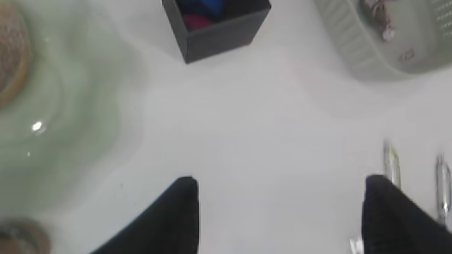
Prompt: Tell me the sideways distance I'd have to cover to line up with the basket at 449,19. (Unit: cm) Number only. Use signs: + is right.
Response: 18.7

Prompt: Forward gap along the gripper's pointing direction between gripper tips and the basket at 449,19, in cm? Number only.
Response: 36.5

